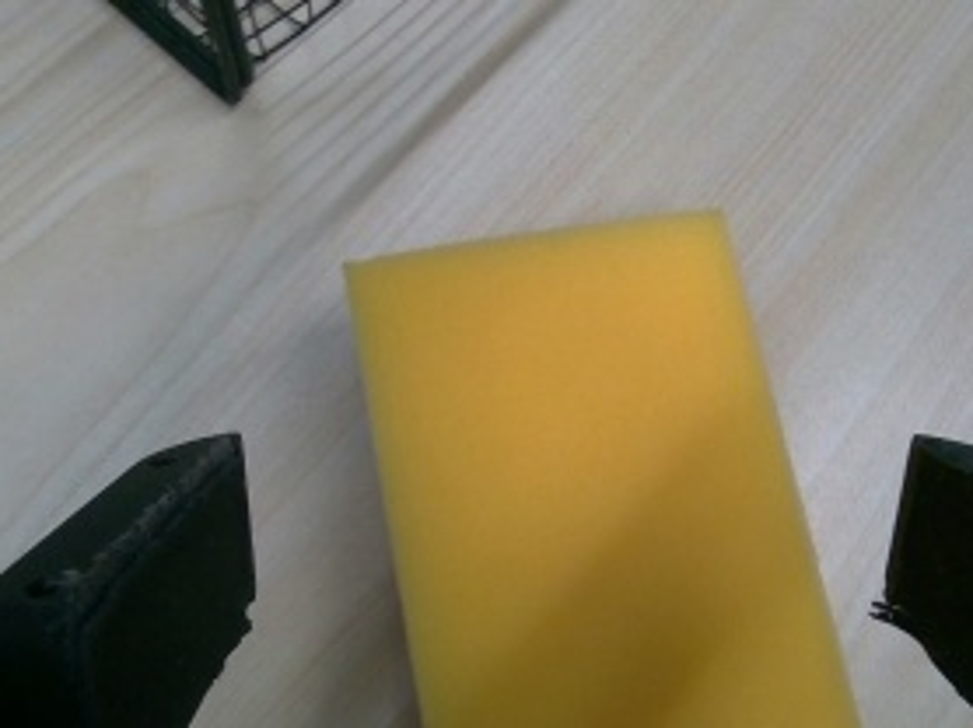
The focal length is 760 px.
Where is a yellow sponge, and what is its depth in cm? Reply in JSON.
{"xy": [635, 691], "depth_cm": 12.1}
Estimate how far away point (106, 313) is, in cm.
15.3
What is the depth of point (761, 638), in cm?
12.4
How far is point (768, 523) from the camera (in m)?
0.13
